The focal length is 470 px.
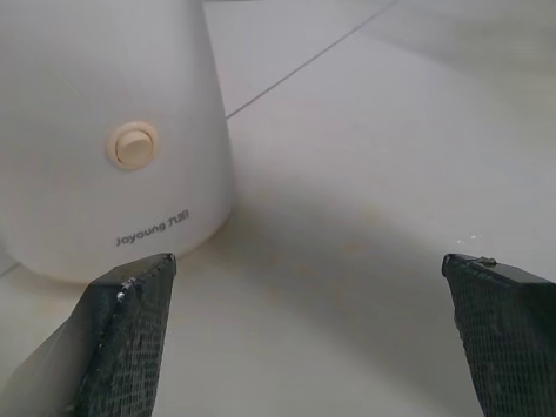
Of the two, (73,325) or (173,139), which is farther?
(173,139)

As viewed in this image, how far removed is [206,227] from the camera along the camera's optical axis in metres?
0.24

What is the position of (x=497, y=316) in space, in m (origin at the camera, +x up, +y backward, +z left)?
(-0.018, -0.078, -0.037)

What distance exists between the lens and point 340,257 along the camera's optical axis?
0.800 feet

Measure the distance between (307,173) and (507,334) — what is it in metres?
0.23

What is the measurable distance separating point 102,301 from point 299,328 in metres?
0.15

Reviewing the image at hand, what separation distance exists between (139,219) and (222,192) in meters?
0.05

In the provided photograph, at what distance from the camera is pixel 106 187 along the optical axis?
19.4 cm

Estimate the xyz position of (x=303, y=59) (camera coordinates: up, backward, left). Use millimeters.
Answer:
(126, -397, -21)

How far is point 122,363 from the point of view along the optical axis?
0.213 ft

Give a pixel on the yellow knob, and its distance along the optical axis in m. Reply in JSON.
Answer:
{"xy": [133, 145], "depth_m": 0.188}

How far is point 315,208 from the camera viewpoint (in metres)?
0.27

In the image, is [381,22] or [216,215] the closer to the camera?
[216,215]

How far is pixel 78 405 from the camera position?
0.174 feet

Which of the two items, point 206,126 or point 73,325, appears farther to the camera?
point 206,126

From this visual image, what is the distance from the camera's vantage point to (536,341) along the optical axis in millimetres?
67

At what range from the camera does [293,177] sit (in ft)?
0.96

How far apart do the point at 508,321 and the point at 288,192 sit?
0.21m
